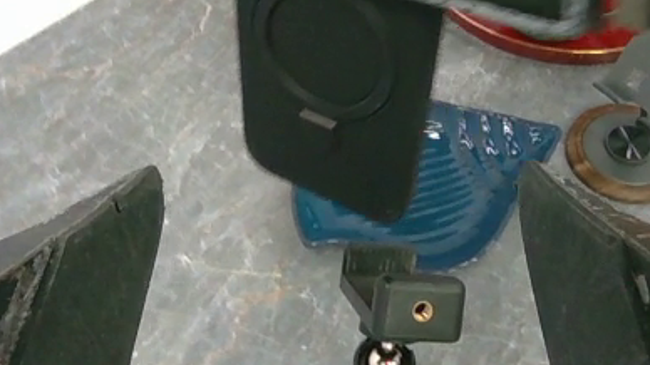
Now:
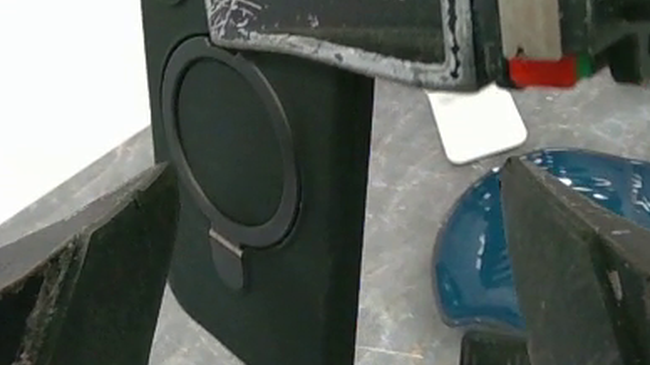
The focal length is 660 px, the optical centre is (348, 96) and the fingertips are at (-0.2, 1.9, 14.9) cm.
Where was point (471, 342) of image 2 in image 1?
[352, 252]
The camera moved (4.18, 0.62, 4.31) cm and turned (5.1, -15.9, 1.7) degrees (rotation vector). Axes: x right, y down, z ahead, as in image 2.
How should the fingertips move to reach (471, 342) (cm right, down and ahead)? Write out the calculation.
In image 1: (352, 252)
Lens distortion: small
With the camera's turn undone = (352, 252) rotated by (-5.1, 15.9, -1.7) degrees = (549, 321)
Parallax in x = 549 − 471 = 78 px
Pixels from centre = 549 − 348 = 201 px
Depth = (focal length × move right − pixels from centre × move ahead) ÷ parallax = (660 × 4.18 − 201 × 4.31) ÷ 78 = (2758.8 − 866.31) ÷ 78 = 1892.49 ÷ 78 = 24.3 cm
Right of the camera = (x − centre x) × depth ÷ focal length = (471 − 348) × 24.3 ÷ 660 = 4.5 cm
Down from the camera = (y − centre y) × depth ÷ focal length = (342 − 96) × 24.3 ÷ 660 = 9.1 cm
Offset = (right, down, depth) − fingertips = (4.5, 9.1, 24.3) − (-0.2, 1.9, 14.9) = (4.7, 7.2, 9.4) cm
Between the fingers? no
